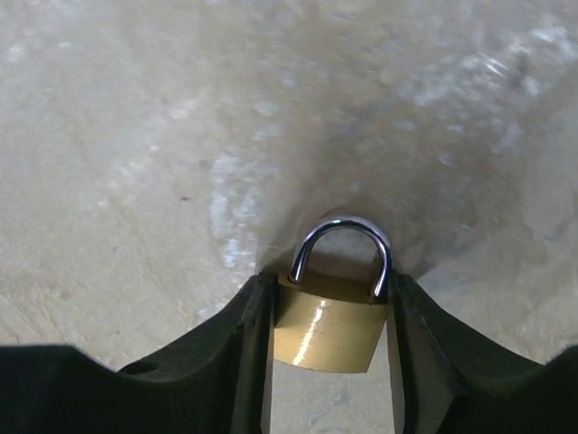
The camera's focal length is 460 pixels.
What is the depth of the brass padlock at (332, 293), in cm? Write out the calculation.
Actual size ≈ 5.2 cm
Endpoints: (324, 371), (342, 216)
Size in the image = √((342 - 324)² + (371 - 216)²) = 156 px
Depth = focal length · actual size / size in the image = 460 · 5.2 / 156 = 15.3 cm
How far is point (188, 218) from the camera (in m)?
0.141
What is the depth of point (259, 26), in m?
0.114
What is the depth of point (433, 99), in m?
0.123
